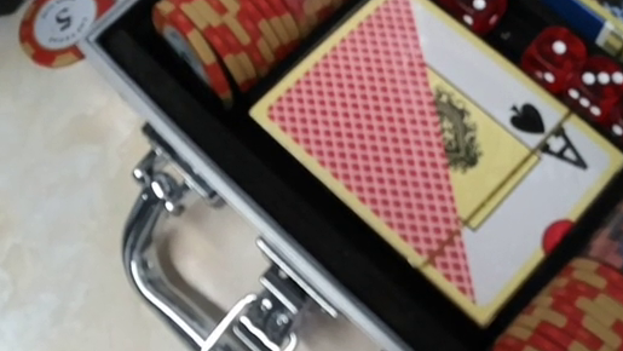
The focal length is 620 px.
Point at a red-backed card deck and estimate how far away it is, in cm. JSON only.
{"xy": [424, 128], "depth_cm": 17.2}
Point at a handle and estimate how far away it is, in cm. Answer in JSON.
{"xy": [246, 344], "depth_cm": 16.9}
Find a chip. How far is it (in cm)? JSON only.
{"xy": [63, 13], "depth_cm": 21.5}
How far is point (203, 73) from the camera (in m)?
0.17
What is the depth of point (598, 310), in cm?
14.0
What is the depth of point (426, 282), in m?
0.16
